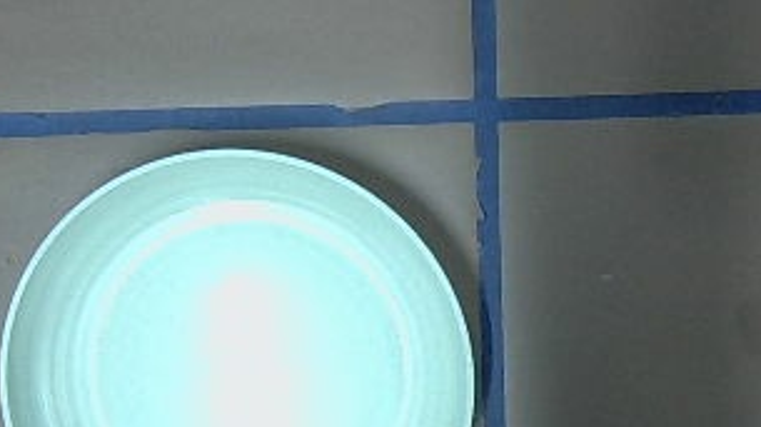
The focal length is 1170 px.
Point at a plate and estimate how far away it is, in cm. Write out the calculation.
Location: (235, 338)
Endpoints: (7, 329), (471, 424)
Apparent size = sqrt((471 - 7)^2 + (424 - 329)^2) = 474 px
True size ≈ 19.7 cm
Distance = focal length * true size / apparent size = 1170 * 19.7 / 474 = 48.6 cm
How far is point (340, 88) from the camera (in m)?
0.49
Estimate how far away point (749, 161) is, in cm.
49.7
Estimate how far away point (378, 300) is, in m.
0.49
